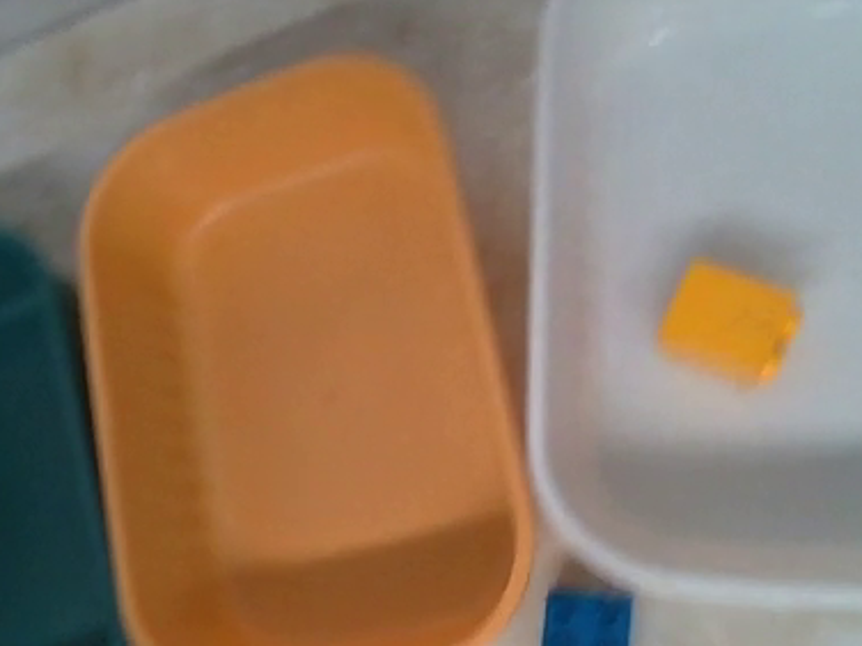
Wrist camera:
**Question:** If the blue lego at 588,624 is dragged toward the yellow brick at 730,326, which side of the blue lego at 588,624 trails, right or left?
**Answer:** left

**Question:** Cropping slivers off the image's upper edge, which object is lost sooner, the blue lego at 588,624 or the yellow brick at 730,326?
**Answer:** the yellow brick

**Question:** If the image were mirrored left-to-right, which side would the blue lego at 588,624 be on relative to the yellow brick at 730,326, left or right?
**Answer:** right

